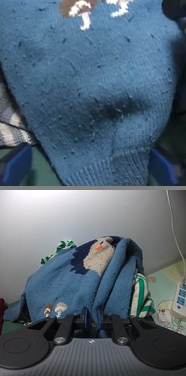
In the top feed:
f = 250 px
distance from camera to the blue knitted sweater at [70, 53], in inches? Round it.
Around 5 inches.
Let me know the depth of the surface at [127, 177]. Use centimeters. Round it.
Around 14 centimeters.
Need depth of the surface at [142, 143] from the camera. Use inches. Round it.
Around 5 inches.
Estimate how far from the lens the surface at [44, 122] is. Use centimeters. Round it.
Around 15 centimeters.
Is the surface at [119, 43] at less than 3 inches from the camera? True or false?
False.
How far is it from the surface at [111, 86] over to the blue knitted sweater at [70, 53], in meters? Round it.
Around 0.03 meters.
